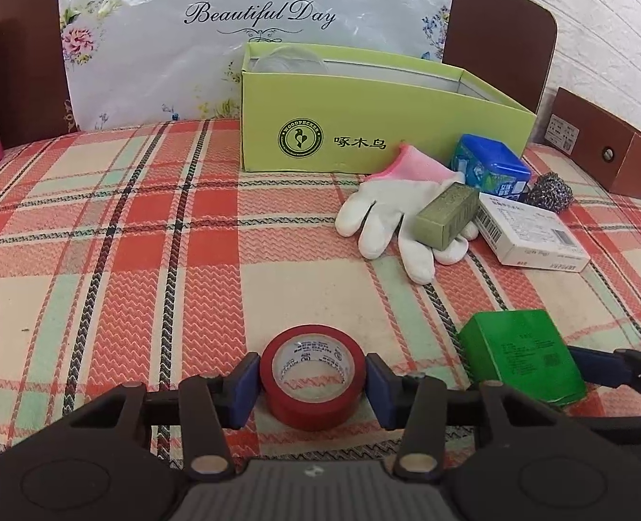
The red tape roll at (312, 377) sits 6.2 in from the camera.
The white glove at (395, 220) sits 9.7 in from the camera.
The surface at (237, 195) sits 10.2 in from the camera.
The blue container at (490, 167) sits 10.0 in from the camera.
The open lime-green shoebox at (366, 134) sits 11.0 in from the camera.
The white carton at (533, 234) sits 9.4 in from the camera.
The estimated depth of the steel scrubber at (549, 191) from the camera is 11.7 in.
